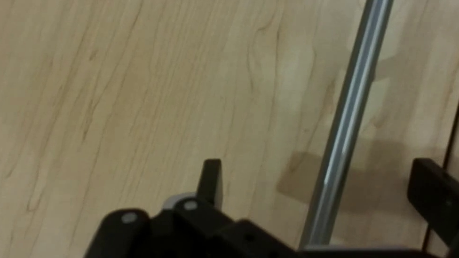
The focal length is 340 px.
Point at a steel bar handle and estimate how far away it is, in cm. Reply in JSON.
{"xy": [350, 110], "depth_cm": 15.1}
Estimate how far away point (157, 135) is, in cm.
21.4
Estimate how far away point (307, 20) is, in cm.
19.7
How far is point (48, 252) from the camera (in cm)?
22.3
